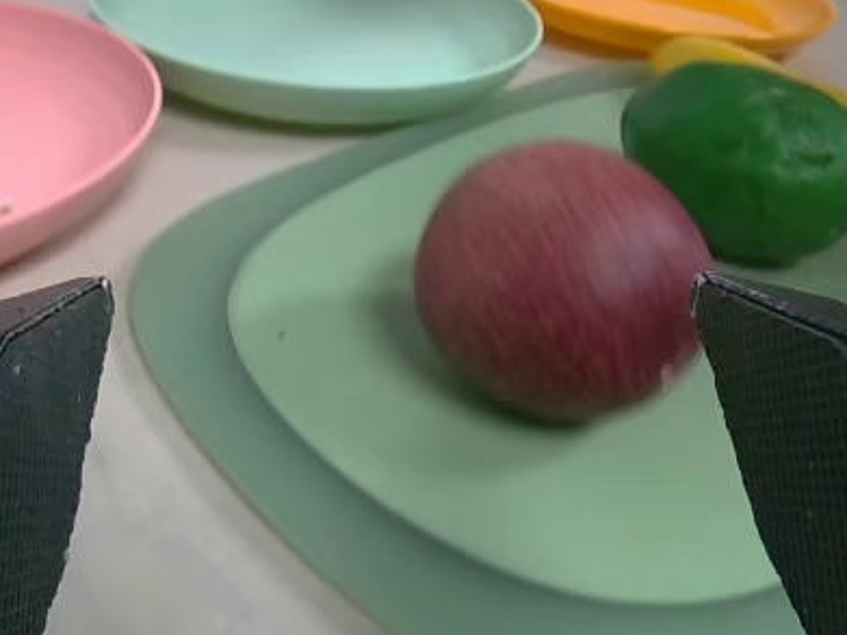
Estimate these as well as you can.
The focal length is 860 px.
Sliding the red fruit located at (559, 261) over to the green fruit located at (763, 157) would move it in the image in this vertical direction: up.
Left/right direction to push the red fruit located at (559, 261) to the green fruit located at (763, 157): right.
